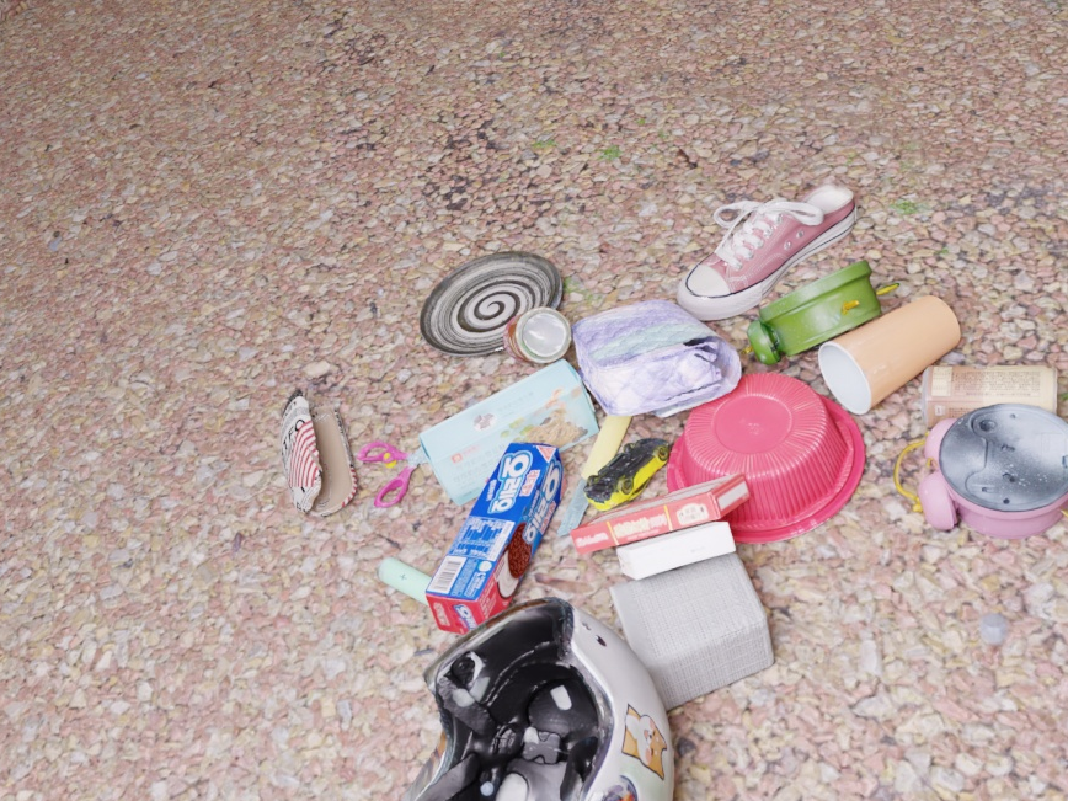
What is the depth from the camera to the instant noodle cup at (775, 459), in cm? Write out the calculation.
Opposite edges: (696, 407), (837, 513)
Physical size parallel to the image plane ≈ 16.7 cm
Size in pixels = sqrt((837 - 696)^2 + (513 - 407)^2) = 176 px
Focal length ≈ 1130 px
Depth = focal length * physical size / size in pixels = 1130 * 16.7 / 176 = 107.2 cm
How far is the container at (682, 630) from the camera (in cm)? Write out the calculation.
Opposite edges: (633, 651), (759, 596)
Physical size parallel to the image plane ≈ 11.5 cm
Size in pixels = sqrt((759 - 633)^2 + (651 - 596)^2) = 137 px
Depth = focal length * physical size / size in pixels = 1130 * 11.5 / 137 = 94.9 cm
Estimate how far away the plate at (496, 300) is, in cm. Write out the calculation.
Opposite edges: (430, 345), (547, 259)
Physical size parallel to the image plane ≈ 17.2 cm
Size in pixels = sqrt((547 - 430)^2 + (345 - 259)^2) = 145 px
Depth = focal length * physical size / size in pixels = 1130 * 17.2 / 145 = 134.0 cm
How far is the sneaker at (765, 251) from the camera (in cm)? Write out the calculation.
Opposite edges: (682, 307), (838, 185)
Physical size parallel to the image plane ≈ 21.7 cm
Size in pixels = sqrt((838 - 682)^2 + (307 - 185)^2) = 198 px
Depth = focal length * physical size / size in pixels = 1130 * 21.7 / 198 = 123.8 cm
